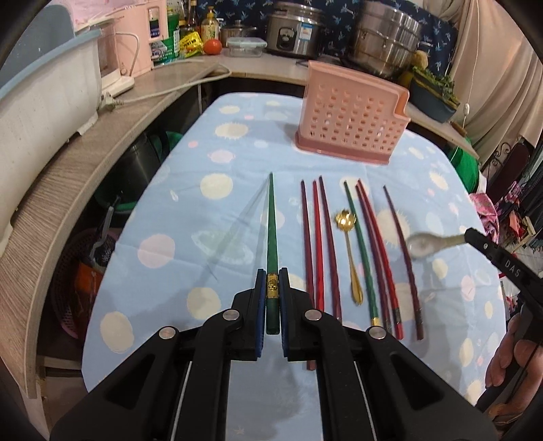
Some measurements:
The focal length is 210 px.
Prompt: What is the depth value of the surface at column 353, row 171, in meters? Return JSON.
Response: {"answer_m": 0.323}

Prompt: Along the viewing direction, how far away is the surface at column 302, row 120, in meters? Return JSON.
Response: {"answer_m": 0.309}

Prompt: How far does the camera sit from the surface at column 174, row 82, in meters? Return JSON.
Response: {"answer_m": 0.347}

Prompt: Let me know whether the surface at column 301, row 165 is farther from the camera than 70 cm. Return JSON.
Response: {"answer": false}

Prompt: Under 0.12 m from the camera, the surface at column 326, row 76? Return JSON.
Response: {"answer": false}

